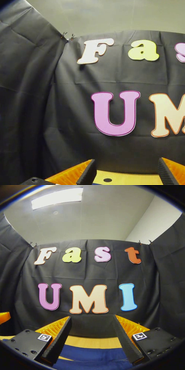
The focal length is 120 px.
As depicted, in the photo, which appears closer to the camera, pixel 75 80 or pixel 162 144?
pixel 162 144

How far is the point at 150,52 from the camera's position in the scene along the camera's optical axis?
26.63 inches

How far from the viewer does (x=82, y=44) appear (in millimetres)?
930

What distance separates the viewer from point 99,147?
62.5 cm

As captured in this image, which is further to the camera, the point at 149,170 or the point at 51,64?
the point at 51,64

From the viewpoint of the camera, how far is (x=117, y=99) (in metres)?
0.648

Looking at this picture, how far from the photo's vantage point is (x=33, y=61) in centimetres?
78.4

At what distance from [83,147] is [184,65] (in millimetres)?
870

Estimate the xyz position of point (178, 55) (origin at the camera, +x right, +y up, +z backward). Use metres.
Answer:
(0.530, 0.312, -0.604)

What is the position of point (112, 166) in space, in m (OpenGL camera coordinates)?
(0.087, -0.488, -0.574)

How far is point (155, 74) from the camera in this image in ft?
2.018

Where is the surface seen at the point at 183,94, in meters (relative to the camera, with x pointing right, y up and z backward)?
(0.488, 0.004, -0.516)

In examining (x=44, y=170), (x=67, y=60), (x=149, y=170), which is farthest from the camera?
(x=67, y=60)

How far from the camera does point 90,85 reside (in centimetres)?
74.9

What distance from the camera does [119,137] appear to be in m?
0.585

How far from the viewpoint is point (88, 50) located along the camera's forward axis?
862 mm

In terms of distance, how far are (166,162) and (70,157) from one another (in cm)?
75.8

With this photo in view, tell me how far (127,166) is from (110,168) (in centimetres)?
11.1

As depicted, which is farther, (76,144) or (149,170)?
(76,144)

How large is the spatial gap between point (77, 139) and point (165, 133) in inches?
20.89

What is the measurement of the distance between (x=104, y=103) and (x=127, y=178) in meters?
0.554

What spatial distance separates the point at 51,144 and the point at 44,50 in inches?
31.21

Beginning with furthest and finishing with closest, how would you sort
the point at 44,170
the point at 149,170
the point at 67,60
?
the point at 67,60, the point at 44,170, the point at 149,170
